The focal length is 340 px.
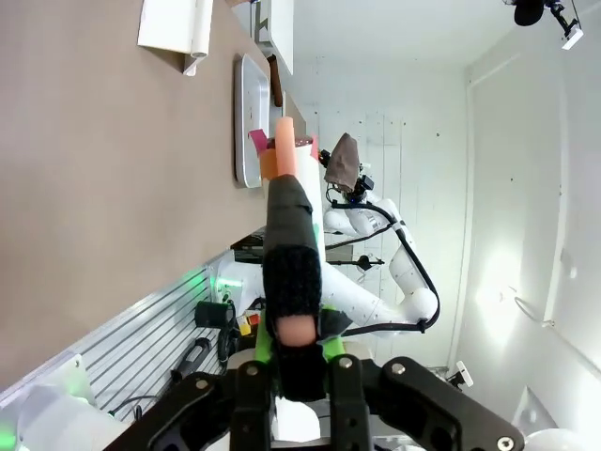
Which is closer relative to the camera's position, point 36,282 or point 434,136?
point 36,282

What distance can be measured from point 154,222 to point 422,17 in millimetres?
3036

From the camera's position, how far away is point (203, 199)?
64.8 centimetres

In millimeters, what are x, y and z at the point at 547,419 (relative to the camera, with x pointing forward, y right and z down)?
(1849, 1818, 1336)

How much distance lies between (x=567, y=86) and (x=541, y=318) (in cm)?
174.2

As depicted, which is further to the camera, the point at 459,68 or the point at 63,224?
the point at 459,68

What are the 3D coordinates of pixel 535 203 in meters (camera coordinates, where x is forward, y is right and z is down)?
(2.292, 1.838, -0.315)

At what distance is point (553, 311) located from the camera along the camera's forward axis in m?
2.012

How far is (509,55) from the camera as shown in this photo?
235.7 centimetres

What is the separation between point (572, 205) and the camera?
181.6 centimetres

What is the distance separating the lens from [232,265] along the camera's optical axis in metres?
1.135

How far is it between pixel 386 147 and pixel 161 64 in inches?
144.07

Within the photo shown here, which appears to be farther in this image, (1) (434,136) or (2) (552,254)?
(1) (434,136)

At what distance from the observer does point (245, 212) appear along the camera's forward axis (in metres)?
0.946

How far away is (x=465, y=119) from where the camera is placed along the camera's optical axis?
11.552 feet

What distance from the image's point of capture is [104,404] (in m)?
0.489

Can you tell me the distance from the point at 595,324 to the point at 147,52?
8.022ft
